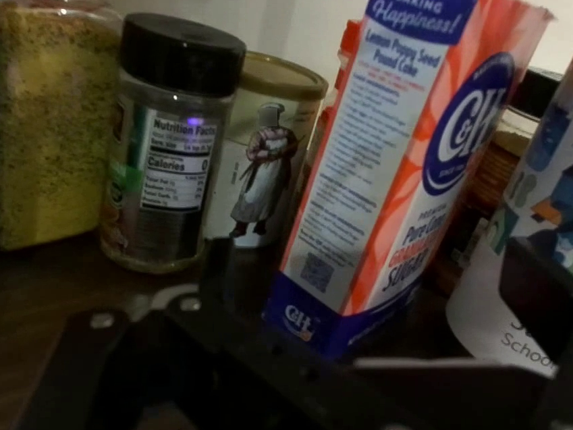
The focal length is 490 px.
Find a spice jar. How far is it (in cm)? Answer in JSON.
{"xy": [183, 57], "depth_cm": 20.3}
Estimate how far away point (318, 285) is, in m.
0.22
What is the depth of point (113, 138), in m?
0.23
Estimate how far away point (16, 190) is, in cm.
22.2
